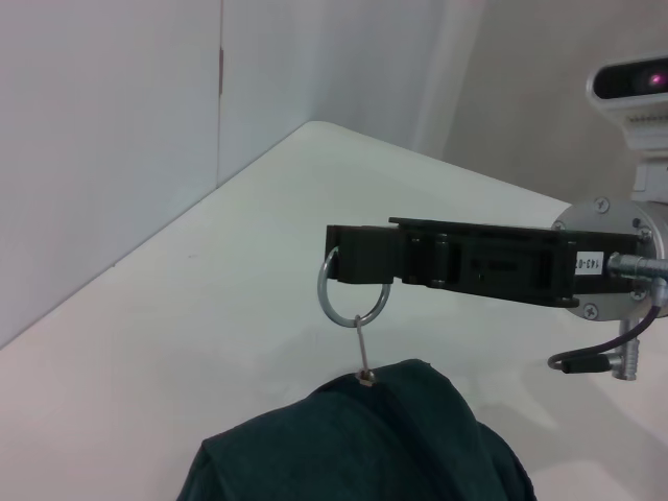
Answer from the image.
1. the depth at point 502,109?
Looks like 144.5 cm.
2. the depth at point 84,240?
Looks like 48.9 cm.
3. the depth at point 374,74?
Looks like 91.7 cm.
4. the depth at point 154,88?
Looks like 48.5 cm.
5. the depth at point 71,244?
Looks like 47.8 cm.
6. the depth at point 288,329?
Looks like 51.7 cm.
